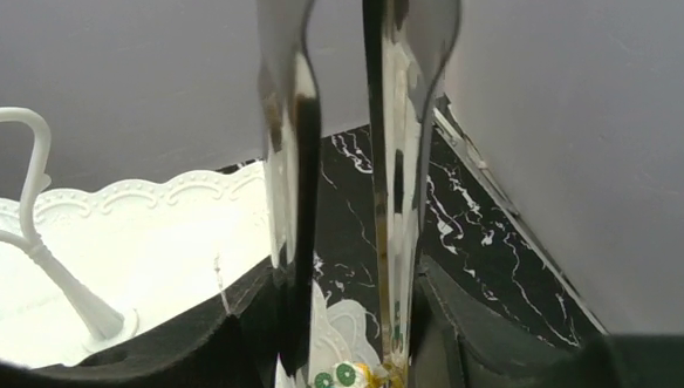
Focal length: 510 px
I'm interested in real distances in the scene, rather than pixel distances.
The distance from the spot at (544, 59) to the spot at (15, 295) is 18in.
Relative to the camera, the spot at (647, 322) is deeper than the spot at (462, 342) by 14in.
The spot at (544, 59) has a depth from the camera of 19in.
Looking through the camera, the spot at (642, 75) is about 14in away.
